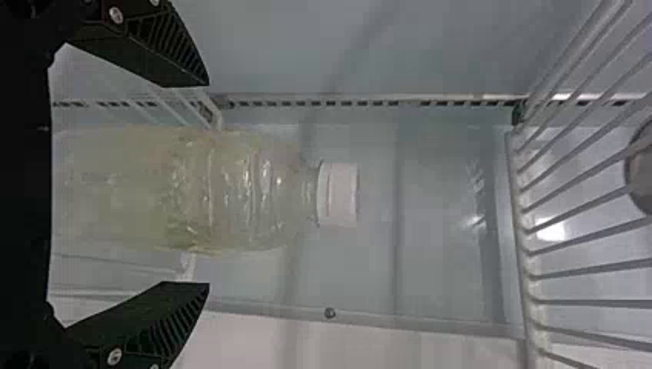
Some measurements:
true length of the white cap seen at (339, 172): 28 mm
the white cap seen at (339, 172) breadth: 17 mm
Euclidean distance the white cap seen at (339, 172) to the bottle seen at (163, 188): 74 mm
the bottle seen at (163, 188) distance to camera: 138 mm
